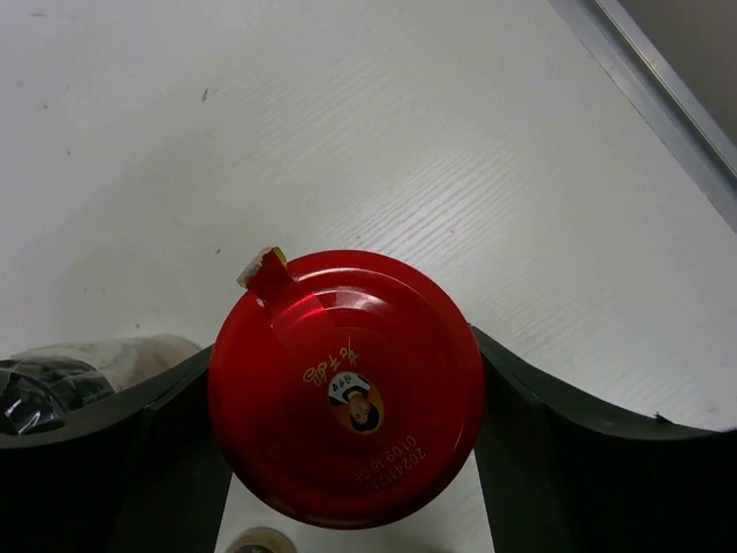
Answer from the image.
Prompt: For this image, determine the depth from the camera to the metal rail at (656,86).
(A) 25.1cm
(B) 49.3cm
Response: (A) 25.1cm

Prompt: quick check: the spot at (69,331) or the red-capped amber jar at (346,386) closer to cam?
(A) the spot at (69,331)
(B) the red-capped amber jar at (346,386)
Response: (B) the red-capped amber jar at (346,386)

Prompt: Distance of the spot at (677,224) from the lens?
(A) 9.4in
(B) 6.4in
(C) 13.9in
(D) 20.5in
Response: (A) 9.4in

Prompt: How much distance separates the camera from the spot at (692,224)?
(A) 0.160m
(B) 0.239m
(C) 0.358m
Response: (B) 0.239m

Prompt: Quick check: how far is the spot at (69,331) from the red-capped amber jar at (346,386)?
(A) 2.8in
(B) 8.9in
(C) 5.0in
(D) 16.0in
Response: (B) 8.9in

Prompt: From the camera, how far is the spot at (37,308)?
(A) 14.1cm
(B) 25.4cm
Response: (B) 25.4cm

